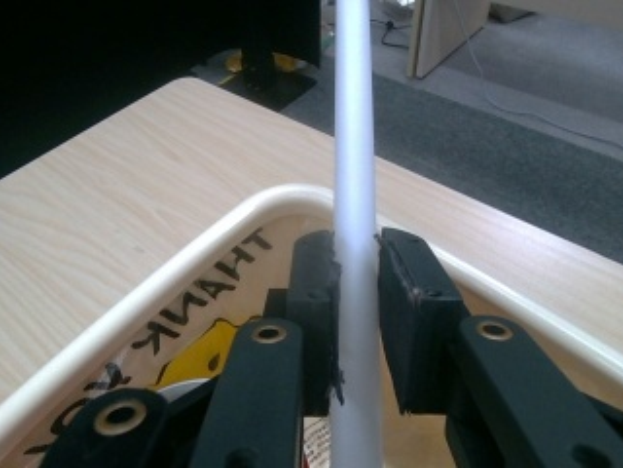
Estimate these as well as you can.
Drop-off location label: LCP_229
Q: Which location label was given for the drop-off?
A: LCP_229
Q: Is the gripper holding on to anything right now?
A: Yes, it has a long, thin white rod or tube between its two black jaws.
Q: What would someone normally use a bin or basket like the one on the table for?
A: Holding or storing items
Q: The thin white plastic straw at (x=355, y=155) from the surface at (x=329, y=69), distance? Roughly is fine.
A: Roughly 175cm
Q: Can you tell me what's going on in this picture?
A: A black gripper holds a long white rod upright over a cream-coloured bin on a pale wood-grain table, with a grey carpeted floor behind.
